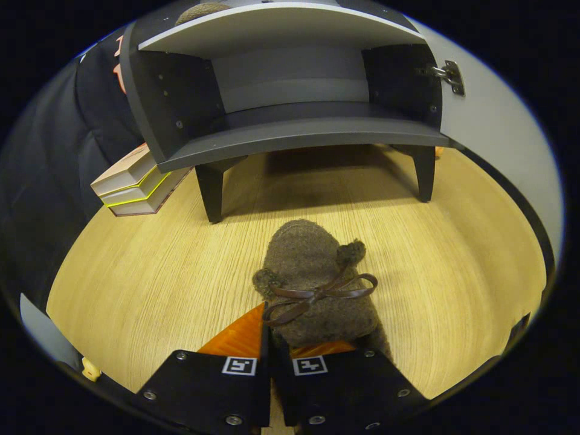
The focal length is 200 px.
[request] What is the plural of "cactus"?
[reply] Cacti or cactuses
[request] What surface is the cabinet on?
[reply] A light wooden surface
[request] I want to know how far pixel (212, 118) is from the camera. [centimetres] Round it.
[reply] 30 cm
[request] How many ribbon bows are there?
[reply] There is one ribbon bow.
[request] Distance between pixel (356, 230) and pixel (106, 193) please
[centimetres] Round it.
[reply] 45 cm
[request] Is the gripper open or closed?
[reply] Nearly closed
